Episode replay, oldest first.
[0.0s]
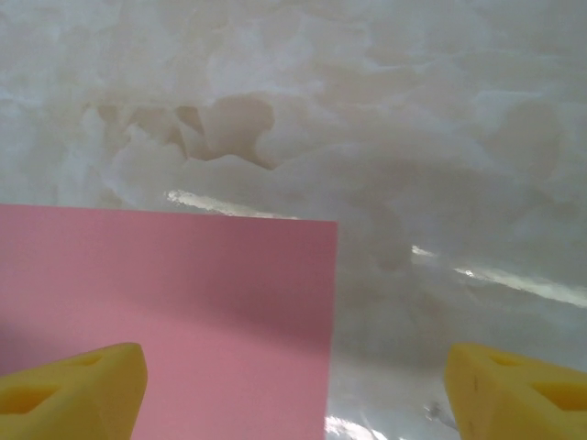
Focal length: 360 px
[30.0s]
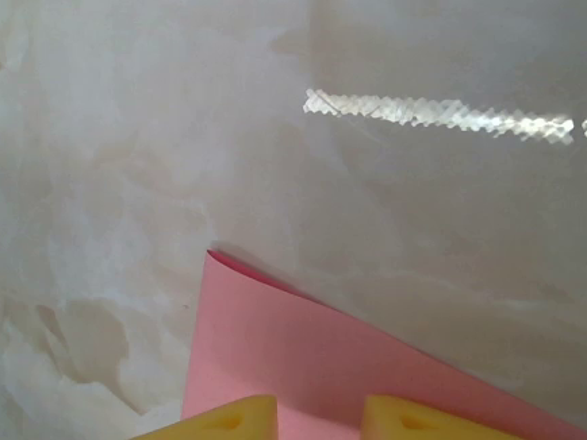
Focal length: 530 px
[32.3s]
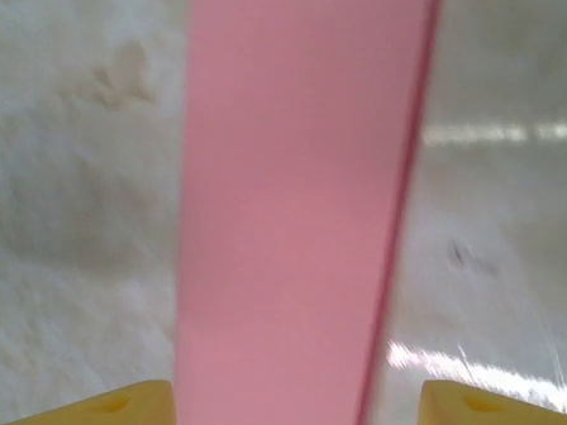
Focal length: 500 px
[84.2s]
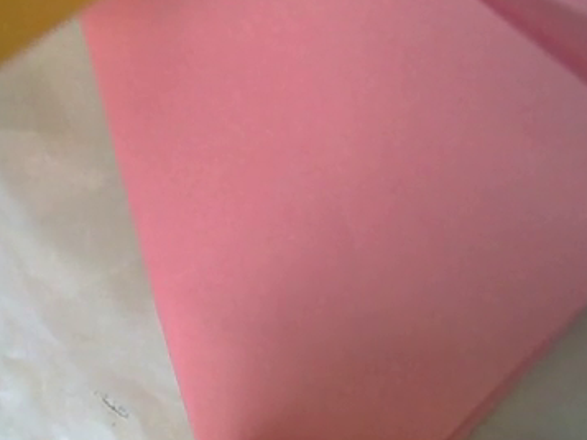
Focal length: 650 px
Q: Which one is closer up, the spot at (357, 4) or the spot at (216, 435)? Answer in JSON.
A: {"estimate": "spot at (357, 4)"}
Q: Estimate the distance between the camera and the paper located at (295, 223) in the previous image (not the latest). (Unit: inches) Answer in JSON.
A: {"estimate_in": 6.6}
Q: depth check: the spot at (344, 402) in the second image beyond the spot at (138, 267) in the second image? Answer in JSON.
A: {"estimate": false}
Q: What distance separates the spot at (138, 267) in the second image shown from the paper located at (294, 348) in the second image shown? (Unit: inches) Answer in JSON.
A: {"estimate_in": 1.7}
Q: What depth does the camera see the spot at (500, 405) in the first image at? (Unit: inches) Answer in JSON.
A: {"estimate_in": 2.7}
